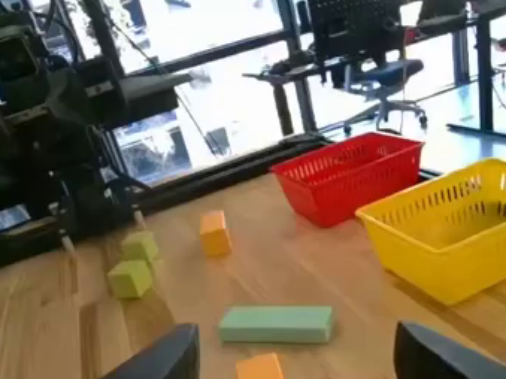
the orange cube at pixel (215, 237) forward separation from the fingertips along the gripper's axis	414 mm
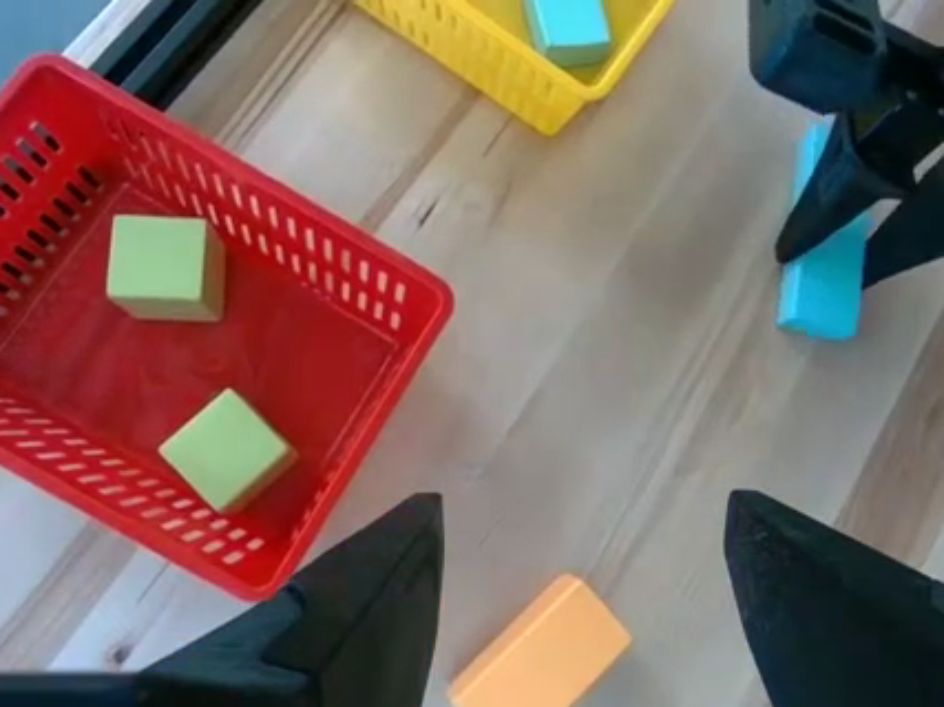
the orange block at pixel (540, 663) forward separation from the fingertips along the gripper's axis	103 mm
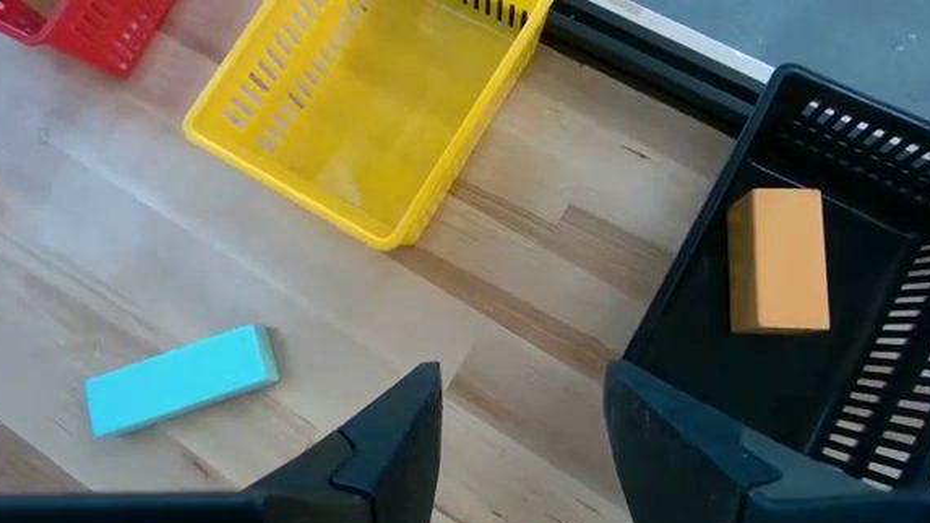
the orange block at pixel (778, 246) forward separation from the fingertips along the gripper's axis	119 mm
